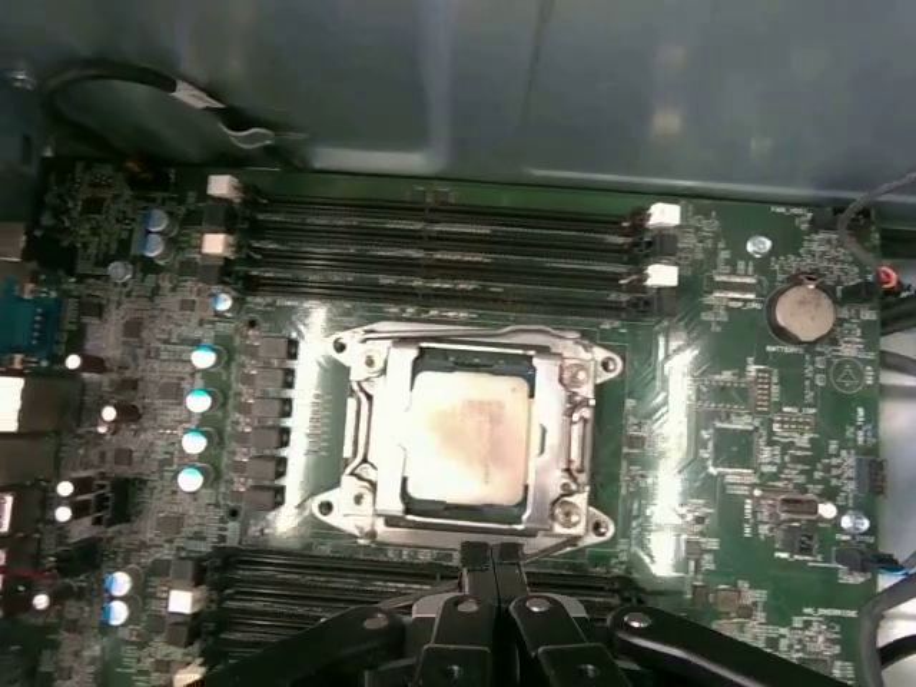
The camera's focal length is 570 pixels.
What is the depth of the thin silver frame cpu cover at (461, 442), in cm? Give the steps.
True size ≈ 7.5 cm
Edges: (455, 548), (469, 326)
Apparent size = sqrt((469 - 455)^2 + (548 - 326)^2) = 222 px
Distance from the camera = focal length * true size / apparent size = 570 * 7.5 / 222 = 19.3 cm
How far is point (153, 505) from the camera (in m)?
0.195
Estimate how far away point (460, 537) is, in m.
0.191
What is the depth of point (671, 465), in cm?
19.5
